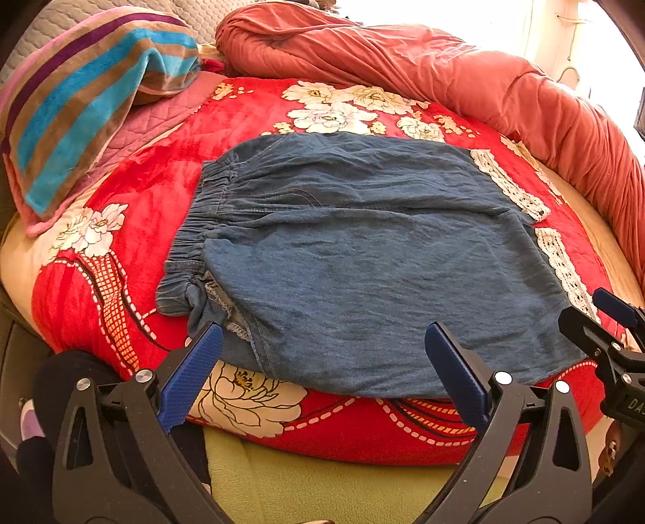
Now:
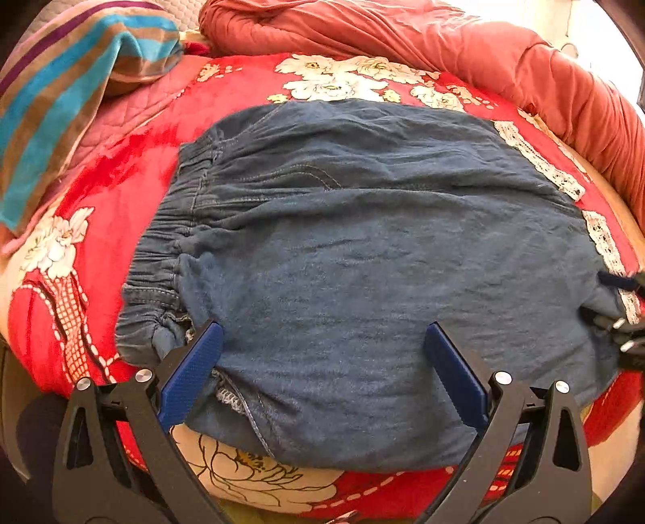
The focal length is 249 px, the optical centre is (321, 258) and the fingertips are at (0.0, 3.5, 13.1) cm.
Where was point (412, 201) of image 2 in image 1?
[372, 217]
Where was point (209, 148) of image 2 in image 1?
[227, 168]
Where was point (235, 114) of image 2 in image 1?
[248, 141]
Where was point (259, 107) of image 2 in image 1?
[267, 135]
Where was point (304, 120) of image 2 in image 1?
[301, 152]
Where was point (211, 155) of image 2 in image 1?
[229, 174]
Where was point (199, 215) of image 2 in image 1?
[221, 218]
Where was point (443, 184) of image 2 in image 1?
[401, 206]
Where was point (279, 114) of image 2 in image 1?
[282, 144]
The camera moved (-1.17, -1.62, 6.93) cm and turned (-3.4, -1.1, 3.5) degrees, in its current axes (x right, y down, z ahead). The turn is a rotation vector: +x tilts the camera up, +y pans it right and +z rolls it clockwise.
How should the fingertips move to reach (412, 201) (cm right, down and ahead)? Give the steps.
Same point in image 1: (372, 217)
Lens distortion: too large to triangulate
Depth ~ 15.9 cm
Right of the camera ~ 6.2 cm
Down from the camera ~ -3.8 cm
From the fingertips = (right, down, depth) - fingertips = (6.2, -3.8, 15.9) - (0.0, 3.5, 13.1) = (6.2, -7.3, 2.8) cm
Between the fingers? no
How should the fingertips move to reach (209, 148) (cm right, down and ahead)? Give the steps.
Same point in image 1: (227, 168)
Lens distortion: too large to triangulate
Depth ~ 19.4 cm
Right of the camera ~ -10.2 cm
Down from the camera ~ -9.9 cm
From the fingertips = (right, down, depth) - fingertips = (-10.2, -9.9, 19.4) - (0.0, 3.5, 13.1) = (-10.2, -13.4, 6.3) cm
Between the fingers? no
